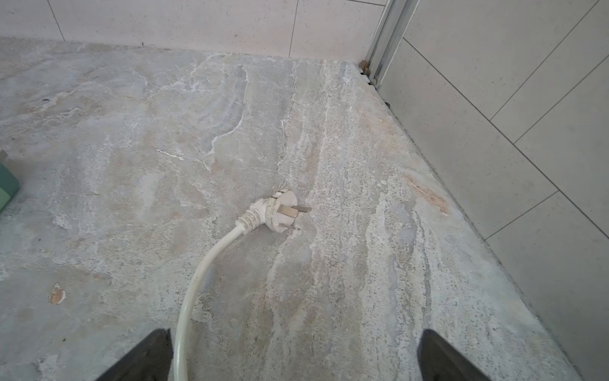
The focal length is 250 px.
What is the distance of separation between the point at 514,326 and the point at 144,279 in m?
0.279

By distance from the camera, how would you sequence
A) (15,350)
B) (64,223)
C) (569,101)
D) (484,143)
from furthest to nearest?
(484,143), (569,101), (64,223), (15,350)

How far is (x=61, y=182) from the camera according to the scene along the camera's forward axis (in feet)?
0.613

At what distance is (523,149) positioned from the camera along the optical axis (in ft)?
0.934

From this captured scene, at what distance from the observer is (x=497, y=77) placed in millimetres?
305

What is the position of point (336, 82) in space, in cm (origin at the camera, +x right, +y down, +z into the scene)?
(4.5, -14.7, 38.2)

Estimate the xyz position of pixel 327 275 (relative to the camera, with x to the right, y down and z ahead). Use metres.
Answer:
(0.017, 0.062, 0.195)

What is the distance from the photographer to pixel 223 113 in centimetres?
28.1

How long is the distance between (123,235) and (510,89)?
39.5cm

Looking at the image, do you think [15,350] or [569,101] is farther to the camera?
[569,101]

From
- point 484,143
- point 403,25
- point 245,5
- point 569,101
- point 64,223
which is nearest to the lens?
point 64,223

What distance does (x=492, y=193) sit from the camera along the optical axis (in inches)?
12.38

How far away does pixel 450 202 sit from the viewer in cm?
27.9

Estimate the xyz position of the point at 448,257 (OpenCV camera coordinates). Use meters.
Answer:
(0.127, 0.056, 0.235)

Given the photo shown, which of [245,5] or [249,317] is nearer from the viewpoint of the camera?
[249,317]

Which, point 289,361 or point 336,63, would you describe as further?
point 336,63

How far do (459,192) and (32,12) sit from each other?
1.877ft

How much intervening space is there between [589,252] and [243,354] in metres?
0.305

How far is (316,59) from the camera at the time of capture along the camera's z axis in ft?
1.350

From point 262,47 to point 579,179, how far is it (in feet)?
1.329

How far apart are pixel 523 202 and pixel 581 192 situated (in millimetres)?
45

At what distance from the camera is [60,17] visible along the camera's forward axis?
0.304 metres

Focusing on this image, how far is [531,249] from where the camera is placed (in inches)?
11.05
